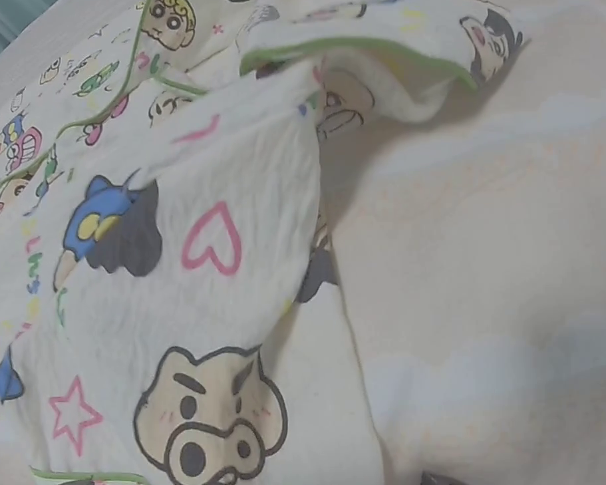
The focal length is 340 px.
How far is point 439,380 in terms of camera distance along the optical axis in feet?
0.275

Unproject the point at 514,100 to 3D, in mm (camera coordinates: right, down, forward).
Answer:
(79, -55, 119)

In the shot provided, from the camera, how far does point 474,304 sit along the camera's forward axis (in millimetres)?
92

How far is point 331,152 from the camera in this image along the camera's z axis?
13.9 cm

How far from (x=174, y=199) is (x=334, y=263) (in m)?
0.052

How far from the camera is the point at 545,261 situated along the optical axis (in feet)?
0.301

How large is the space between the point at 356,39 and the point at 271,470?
13.0 centimetres

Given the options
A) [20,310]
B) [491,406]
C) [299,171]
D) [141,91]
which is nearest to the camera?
[491,406]

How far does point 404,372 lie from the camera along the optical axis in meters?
0.086

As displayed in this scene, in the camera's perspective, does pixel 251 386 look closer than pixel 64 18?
Yes

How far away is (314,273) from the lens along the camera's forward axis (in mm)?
106

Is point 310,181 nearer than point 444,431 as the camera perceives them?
No

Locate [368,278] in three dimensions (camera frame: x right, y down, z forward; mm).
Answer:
(20, 10, 103)

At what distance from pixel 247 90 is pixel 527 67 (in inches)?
4.47

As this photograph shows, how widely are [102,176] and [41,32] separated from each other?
0.981m

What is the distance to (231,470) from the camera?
0.074m

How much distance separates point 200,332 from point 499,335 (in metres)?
0.082

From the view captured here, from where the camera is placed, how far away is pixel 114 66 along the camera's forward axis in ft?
0.828

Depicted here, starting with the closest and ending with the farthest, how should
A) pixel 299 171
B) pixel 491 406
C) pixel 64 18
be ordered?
pixel 491 406 < pixel 299 171 < pixel 64 18

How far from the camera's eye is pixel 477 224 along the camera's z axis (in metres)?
0.103

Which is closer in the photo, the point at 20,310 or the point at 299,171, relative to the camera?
the point at 299,171

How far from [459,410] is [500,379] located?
0.014m

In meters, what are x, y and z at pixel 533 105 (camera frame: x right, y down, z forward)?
(0.085, -0.053, 0.117)
